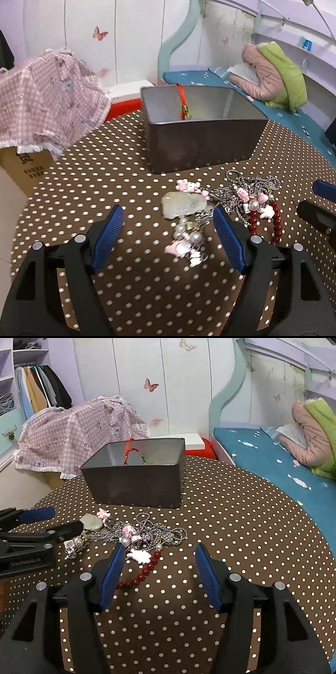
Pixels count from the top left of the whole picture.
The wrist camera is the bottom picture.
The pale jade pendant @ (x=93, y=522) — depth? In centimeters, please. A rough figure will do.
20 centimeters
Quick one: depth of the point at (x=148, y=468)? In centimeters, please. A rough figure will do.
18 centimeters
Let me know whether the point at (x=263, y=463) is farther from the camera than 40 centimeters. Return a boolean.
true
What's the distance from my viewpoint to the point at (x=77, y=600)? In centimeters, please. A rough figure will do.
5 centimeters
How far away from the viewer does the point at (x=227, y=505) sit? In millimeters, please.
216 millimeters
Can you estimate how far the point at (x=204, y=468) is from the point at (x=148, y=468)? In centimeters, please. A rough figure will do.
14 centimeters
